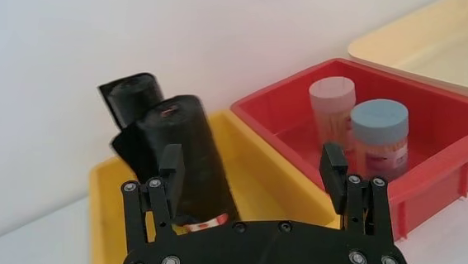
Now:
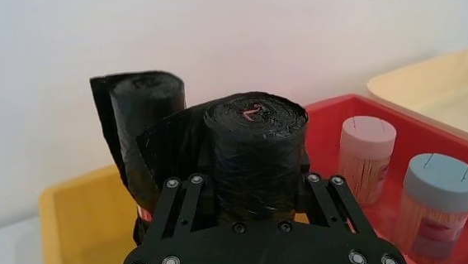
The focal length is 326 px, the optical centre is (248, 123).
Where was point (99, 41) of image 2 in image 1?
[96, 65]
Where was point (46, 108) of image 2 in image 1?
[70, 121]
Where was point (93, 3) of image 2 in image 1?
[84, 39]
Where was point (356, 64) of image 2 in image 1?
[339, 31]
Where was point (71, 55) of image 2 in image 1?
[78, 80]
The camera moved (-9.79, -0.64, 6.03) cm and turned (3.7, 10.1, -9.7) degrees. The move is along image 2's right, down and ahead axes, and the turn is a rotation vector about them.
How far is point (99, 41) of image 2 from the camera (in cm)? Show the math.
Match in image 1: (96, 65)
Lens distortion: small
Corrected for the turn = (96, 65) rotated by (-3.7, -10.1, 9.7) degrees = (34, 50)
Disparity in x = 34 - 99 = -65 px
Pixels from centre = 34 - 248 = -214 px
Depth = (focal length * move right - pixels from centre * move ahead) / disparity = (326 * (-9.79) - (-214) * 6.03) / (-65) = (-3191.54 - (-1290.42)) / (-65) = -1901.12 / (-65) = 29.2 cm
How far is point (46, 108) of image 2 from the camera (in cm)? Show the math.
Match in image 1: (70, 121)
Lens distortion: small
Corrected for the turn = (70, 121) rotated by (-3.7, -10.1, 9.7) degrees = (-11, 104)
Disparity in x = -11 - 46 = -57 px
Pixels from centre = -11 - 248 = -259 px
Depth = (focal length * move right - pixels from centre * move ahead) / disparity = (326 * (-9.79) - (-259) * 6.03) / (-57) = (-3191.54 - (-1561.77)) / (-57) = -1629.77 / (-57) = 28.6 cm
